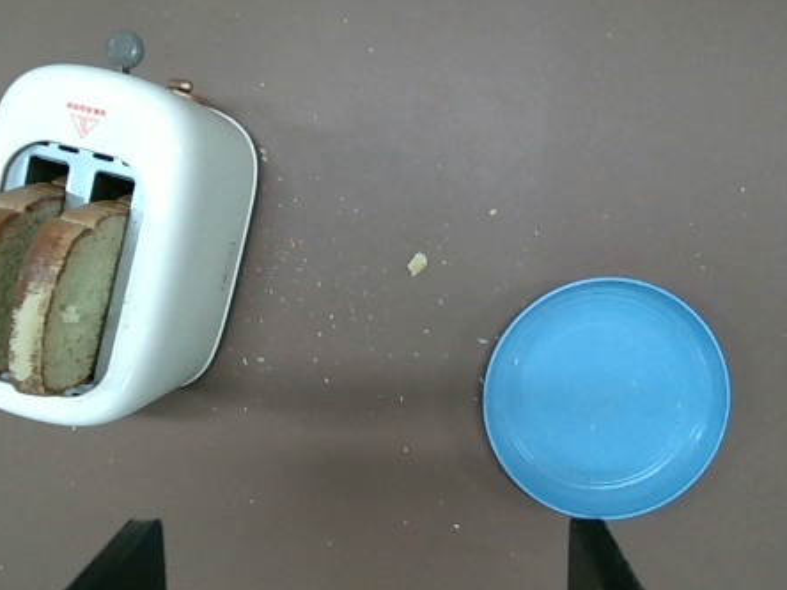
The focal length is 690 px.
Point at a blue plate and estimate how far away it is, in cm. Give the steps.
Pixel: (608, 376)
Opposite edges: (484, 398), (729, 398)
Apparent size = 729 - 484 = 245 px
True size ≈ 19.6 cm
Depth = focal length × true size / apparent size = 690 × 19.6 / 245 = 55.2 cm
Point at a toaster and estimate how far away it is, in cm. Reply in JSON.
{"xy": [100, 128], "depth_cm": 40.9}
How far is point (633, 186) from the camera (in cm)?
56.2
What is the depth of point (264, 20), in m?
0.56
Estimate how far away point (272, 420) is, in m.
0.58
